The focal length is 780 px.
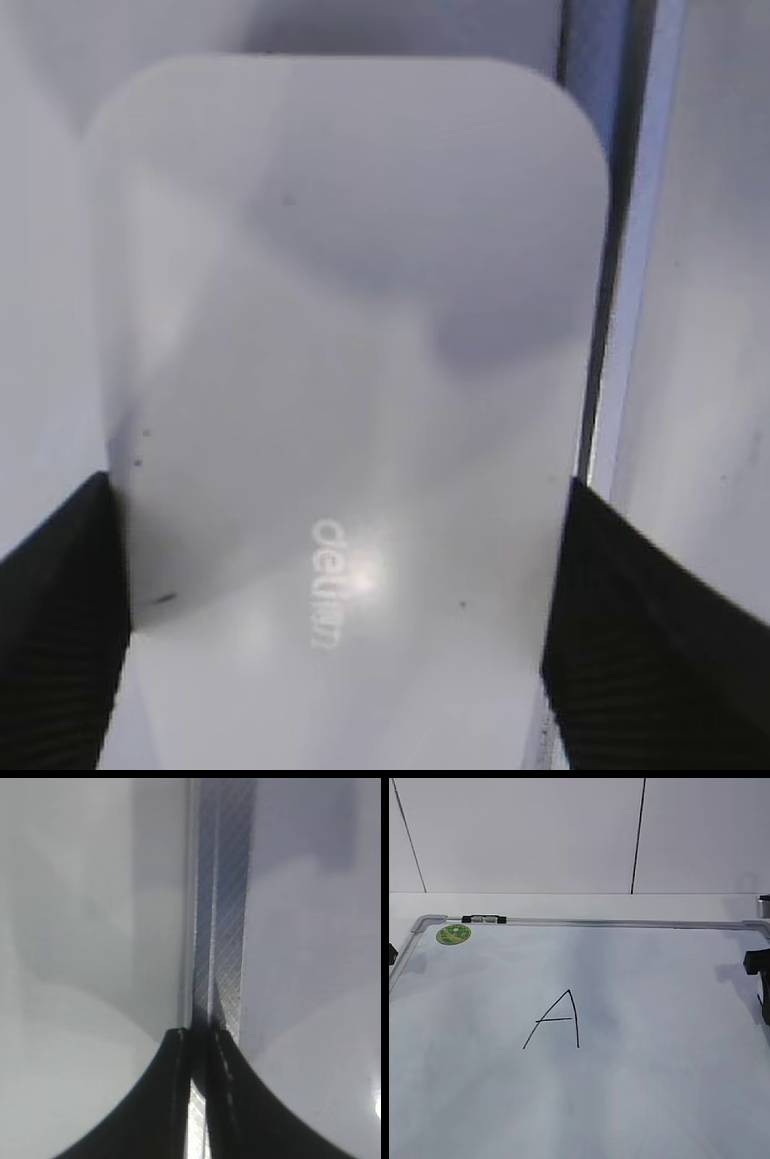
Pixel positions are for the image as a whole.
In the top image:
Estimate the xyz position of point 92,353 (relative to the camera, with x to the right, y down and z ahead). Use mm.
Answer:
(-53, -6, 141)

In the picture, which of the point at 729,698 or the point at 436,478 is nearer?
the point at 729,698

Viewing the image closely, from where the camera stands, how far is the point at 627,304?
14.9cm

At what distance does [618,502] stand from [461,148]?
115 mm

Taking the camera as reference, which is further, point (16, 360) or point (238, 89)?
point (16, 360)

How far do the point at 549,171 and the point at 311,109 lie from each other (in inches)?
1.08

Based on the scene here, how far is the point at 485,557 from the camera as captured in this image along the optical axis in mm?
108

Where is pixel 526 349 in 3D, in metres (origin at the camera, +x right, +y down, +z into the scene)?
(0.017, -0.004, 0.096)

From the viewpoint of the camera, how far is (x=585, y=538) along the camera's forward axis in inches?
3.83

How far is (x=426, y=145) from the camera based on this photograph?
0.287ft

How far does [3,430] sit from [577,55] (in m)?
0.121

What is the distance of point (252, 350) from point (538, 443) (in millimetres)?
38

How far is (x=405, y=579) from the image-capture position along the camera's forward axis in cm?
11.0

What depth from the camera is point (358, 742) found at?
0.405 ft

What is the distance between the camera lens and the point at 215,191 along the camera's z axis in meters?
0.089

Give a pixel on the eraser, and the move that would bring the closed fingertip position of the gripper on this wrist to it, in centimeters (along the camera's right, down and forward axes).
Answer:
(346, 402), offset (0.3, -1.9, -2.3)

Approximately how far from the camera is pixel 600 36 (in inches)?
4.83

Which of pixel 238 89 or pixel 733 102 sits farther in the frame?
pixel 733 102
